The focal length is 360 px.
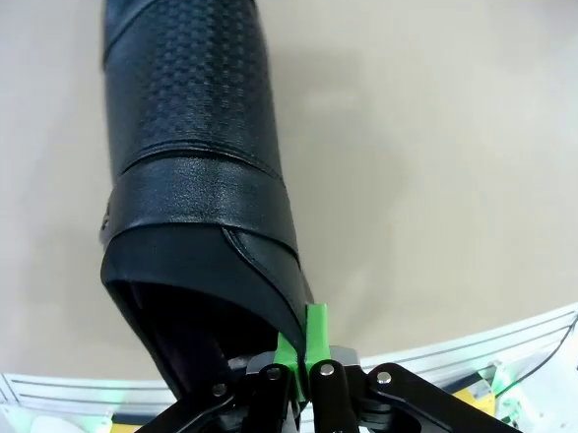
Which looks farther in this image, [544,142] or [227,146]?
[544,142]

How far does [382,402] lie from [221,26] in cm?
14.9

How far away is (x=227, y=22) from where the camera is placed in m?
0.129

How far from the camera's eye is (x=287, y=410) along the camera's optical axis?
0.097 m

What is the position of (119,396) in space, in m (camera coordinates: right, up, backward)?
(-0.239, -0.248, -0.417)

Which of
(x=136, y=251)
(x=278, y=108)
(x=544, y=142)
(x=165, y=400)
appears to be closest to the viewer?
(x=136, y=251)

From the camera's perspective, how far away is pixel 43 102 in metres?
0.174

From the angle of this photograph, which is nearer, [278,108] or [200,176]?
[200,176]

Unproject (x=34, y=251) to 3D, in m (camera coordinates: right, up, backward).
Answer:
(-0.176, -0.023, -0.203)

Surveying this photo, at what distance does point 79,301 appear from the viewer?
218 millimetres

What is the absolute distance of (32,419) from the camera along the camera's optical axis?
389mm

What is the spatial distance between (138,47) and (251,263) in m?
0.099

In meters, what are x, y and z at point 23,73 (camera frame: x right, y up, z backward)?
(-0.166, 0.090, -0.166)

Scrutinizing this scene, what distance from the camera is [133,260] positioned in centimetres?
10.4

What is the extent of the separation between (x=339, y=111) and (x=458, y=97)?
0.260 ft

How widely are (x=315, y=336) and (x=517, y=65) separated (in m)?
0.219

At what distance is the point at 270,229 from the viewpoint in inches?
4.71

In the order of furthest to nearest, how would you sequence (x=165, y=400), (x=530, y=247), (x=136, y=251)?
(x=165, y=400), (x=530, y=247), (x=136, y=251)

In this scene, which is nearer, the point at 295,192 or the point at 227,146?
the point at 227,146

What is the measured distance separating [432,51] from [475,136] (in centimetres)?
6.2

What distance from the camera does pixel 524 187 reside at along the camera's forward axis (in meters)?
0.225

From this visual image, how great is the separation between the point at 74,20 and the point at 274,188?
6.48 inches

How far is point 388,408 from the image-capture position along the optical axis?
0.098 m
